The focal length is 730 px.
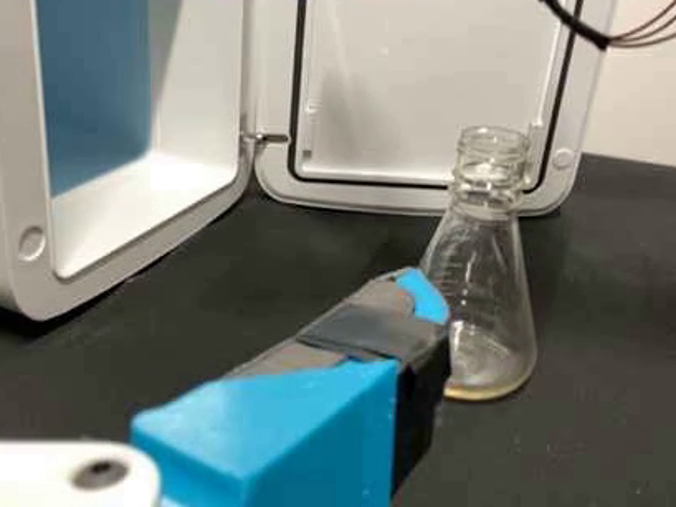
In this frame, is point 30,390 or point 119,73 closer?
point 30,390

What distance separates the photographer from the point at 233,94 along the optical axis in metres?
0.558

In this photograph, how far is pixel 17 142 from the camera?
354 mm

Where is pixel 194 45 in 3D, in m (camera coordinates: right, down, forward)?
(-0.110, -0.159, 0.553)

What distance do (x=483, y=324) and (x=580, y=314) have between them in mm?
132

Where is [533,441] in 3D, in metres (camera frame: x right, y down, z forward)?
(0.093, 0.090, 0.366)

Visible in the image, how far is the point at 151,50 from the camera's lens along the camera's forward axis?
1.860 feet

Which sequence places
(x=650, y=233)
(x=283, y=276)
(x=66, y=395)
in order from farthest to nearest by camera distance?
(x=650, y=233), (x=283, y=276), (x=66, y=395)

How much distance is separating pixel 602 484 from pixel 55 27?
0.513m

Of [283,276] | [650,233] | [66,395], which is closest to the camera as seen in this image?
[66,395]

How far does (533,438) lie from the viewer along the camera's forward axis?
0.369m

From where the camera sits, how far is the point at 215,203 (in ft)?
1.833

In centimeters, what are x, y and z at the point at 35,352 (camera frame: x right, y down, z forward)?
(-16.2, 5.3, 39.4)

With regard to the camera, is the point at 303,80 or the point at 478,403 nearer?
the point at 478,403

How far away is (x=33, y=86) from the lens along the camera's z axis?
0.352 metres

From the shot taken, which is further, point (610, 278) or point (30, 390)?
point (610, 278)

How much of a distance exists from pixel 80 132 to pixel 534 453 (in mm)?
456

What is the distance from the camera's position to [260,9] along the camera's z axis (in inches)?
21.13

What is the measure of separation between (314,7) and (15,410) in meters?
0.347

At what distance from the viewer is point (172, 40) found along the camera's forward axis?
557mm

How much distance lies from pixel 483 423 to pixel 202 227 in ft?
0.868

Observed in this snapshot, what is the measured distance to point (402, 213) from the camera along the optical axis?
0.609m

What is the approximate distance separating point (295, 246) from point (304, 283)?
0.054 m
